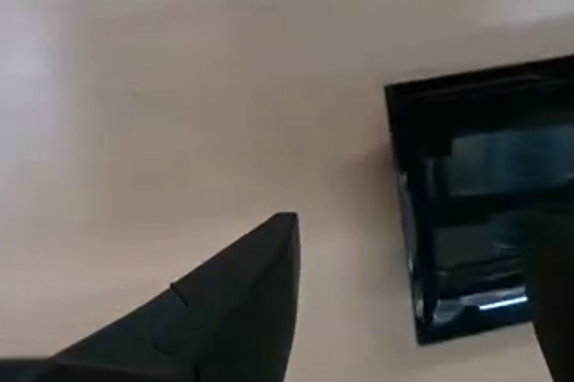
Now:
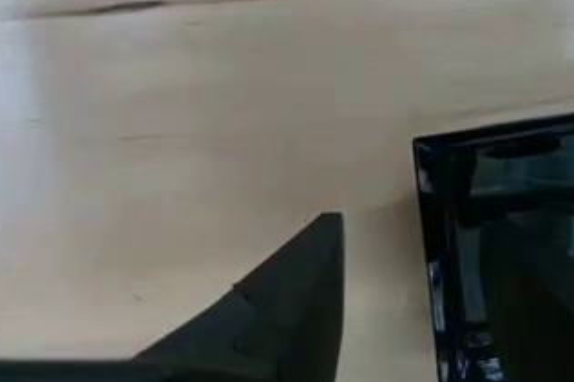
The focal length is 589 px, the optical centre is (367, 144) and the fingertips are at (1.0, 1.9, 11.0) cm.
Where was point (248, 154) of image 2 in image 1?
[240, 110]
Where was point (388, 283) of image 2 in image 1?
[367, 224]
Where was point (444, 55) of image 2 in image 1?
[409, 16]
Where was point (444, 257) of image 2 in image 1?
[418, 204]
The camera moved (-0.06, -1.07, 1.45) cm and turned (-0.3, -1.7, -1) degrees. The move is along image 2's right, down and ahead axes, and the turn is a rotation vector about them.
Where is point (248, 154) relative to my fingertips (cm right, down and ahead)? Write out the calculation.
In image 1: (240, 110)
Lens distortion: small
With the camera's turn undone = (240, 110) rotated by (0.3, 1.7, 1) degrees = (259, 105)
Disparity in y = 105 − 154 = -49 px
Pixels from centre = 105 − 144 = -39 px
Depth = (focal length × move down − pixels from centre × move ahead) ÷ disparity = (589 × (-1.07) − (-39) × 1.45) ÷ (-49) = (-630.23 − (-56.55)) ÷ (-49) = -573.68 ÷ (-49) = 11.7 cm
Right of the camera = (x − centre x) × depth ÷ focal length = (248 − 367) × 11.7 ÷ 589 = -2.4 cm
Down from the camera = (y − centre y) × depth ÷ focal length = (154 − 144) × 11.7 ÷ 589 = 0.2 cm
Offset = (right, down, depth) − fingertips = (-2.4, 0.2, 11.7) − (1.0, 1.9, 11.0) = (-3.4, -1.7, 0.7) cm
Between the fingers? maybe
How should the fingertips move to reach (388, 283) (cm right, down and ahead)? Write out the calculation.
In image 1: (367, 224)
Lens distortion: small
With the camera's turn undone = (367, 224) rotated by (0.3, 1.7, 1) degrees = (383, 221)
Disparity in y = 221 − 283 = -62 px
Pixels from centre = 221 − 144 = 77 px
Depth = (focal length × move down − pixels from centre × move ahead) ÷ disparity = (589 × (-1.07) − 77 × 1.45) ÷ (-62) = (-630.23 − 111.65) ÷ (-62) = -741.88 ÷ (-62) = 12.0 cm
Right of the camera = (x − centre x) × depth ÷ focal length = (388 − 367) × 12.0 ÷ 589 = 0.4 cm
Down from the camera = (y − centre y) × depth ÷ focal length = (283 − 144) × 12.0 ÷ 589 = 2.8 cm
Offset = (right, down, depth) − fingertips = (0.4, 2.8, 12.0) − (1.0, 1.9, 11.0) = (-0.6, 0.9, 1.0) cm
Between the fingers? maybe
